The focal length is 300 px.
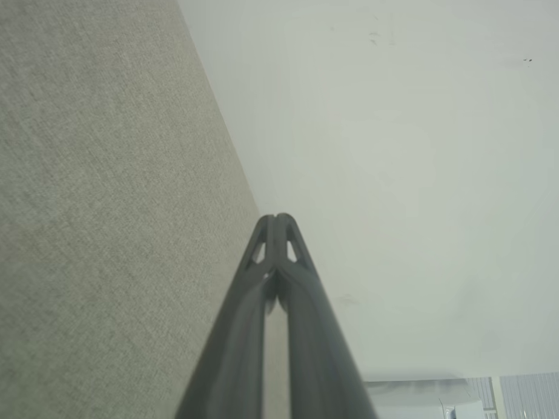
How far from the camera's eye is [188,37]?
354 millimetres

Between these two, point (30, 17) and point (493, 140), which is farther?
point (493, 140)

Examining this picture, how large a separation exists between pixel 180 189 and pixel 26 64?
0.457 feet

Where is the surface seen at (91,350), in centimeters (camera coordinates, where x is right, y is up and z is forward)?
(-10.6, -8.0, 16.9)

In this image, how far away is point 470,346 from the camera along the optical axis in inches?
40.80

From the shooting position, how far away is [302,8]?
50.0 cm

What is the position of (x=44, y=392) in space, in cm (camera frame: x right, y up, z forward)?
(-11.4, -8.9, 14.5)

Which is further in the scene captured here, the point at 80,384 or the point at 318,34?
the point at 318,34

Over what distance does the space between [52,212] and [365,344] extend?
44.26 inches

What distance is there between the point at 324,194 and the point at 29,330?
0.626 meters

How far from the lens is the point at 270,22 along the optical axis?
20.34 inches

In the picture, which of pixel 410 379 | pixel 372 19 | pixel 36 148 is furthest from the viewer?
pixel 410 379

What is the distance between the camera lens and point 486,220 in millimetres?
724

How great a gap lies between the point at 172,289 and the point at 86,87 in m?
0.154

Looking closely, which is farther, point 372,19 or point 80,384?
point 372,19

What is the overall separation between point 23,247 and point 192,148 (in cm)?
18.5

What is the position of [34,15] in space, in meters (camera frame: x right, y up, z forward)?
(-0.135, 0.107, 0.158)

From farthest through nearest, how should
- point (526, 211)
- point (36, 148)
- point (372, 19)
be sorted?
point (526, 211), point (372, 19), point (36, 148)

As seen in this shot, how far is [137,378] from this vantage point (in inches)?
7.77

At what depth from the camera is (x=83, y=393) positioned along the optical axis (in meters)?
0.163

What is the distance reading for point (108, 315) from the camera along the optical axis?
0.183 m

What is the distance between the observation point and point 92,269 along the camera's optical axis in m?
0.175

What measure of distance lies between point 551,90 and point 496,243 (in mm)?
395
